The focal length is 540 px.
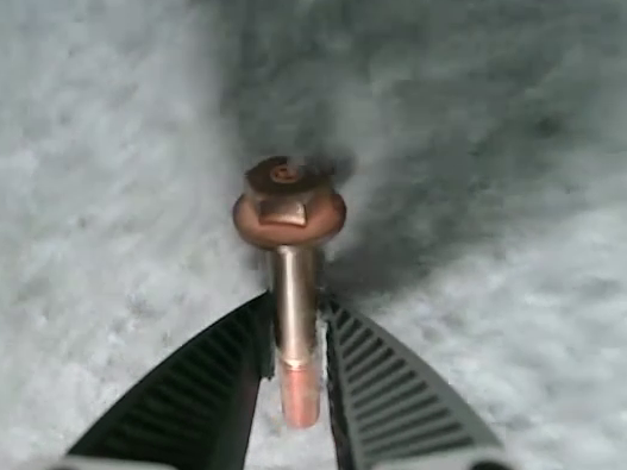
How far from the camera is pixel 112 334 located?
0.144 m

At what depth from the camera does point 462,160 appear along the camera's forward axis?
0.098 m

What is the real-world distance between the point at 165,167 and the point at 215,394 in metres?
0.048

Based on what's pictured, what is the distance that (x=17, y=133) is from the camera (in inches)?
4.56

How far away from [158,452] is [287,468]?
8.3cm

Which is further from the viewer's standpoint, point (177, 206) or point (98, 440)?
point (177, 206)

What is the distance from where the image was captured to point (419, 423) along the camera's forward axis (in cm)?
8.9

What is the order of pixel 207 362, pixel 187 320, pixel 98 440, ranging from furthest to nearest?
pixel 187 320, pixel 207 362, pixel 98 440

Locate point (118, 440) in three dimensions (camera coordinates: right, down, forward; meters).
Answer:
(-0.031, 0.033, 0.086)

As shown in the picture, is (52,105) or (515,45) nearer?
(515,45)

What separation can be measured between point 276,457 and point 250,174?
3.69 inches

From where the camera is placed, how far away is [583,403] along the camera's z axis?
122 millimetres

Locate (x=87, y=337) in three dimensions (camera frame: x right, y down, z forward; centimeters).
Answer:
(-6.2, 2.8, 14.7)

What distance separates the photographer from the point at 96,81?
0.345 ft

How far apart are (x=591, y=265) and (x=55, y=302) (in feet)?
0.421

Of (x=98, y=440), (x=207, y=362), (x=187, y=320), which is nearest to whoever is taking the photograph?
(x=98, y=440)

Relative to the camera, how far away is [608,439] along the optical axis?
0.126m

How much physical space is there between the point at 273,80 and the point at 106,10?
0.033 meters

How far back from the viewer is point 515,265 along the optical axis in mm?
107

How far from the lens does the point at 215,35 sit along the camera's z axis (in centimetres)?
9.5

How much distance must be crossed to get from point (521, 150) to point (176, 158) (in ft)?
0.218

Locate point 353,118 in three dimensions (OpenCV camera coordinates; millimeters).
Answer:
(7, -21, 98)

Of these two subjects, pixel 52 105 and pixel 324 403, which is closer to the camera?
pixel 52 105
